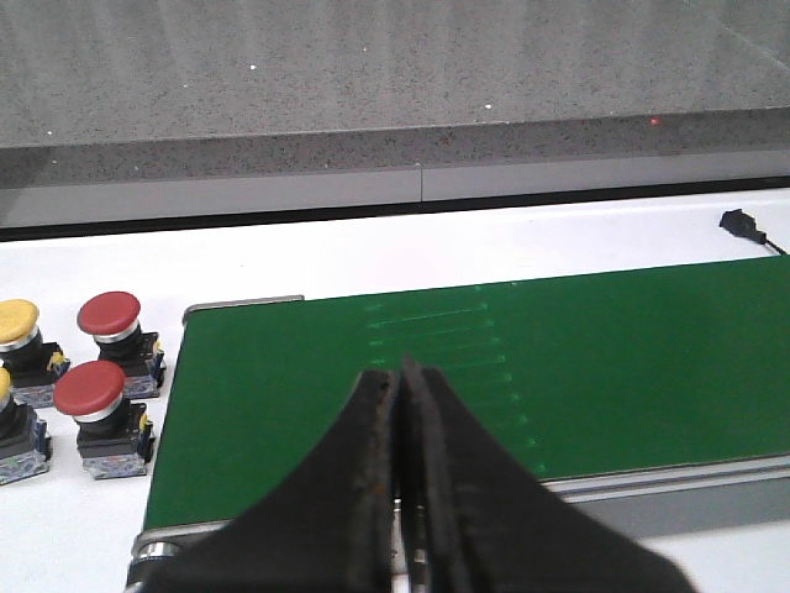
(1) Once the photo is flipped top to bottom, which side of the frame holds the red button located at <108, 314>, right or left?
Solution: Left
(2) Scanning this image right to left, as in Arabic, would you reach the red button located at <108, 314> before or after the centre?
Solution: After
